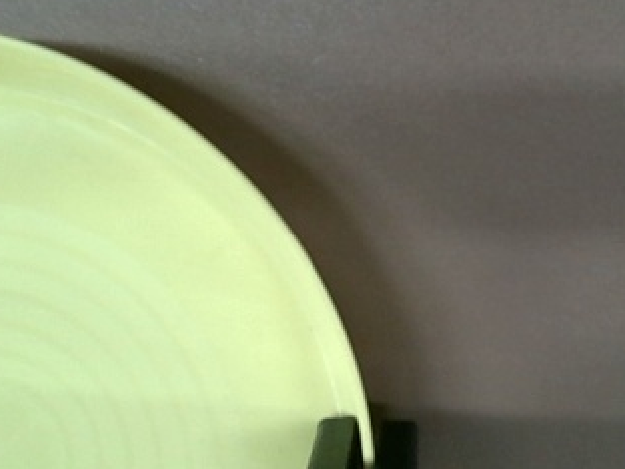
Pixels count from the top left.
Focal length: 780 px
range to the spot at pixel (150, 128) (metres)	0.150
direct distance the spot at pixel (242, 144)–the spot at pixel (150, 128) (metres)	0.019
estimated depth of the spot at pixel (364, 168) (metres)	0.155
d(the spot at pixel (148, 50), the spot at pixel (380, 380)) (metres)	0.082
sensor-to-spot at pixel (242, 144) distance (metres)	0.159
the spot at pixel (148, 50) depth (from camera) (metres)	0.159
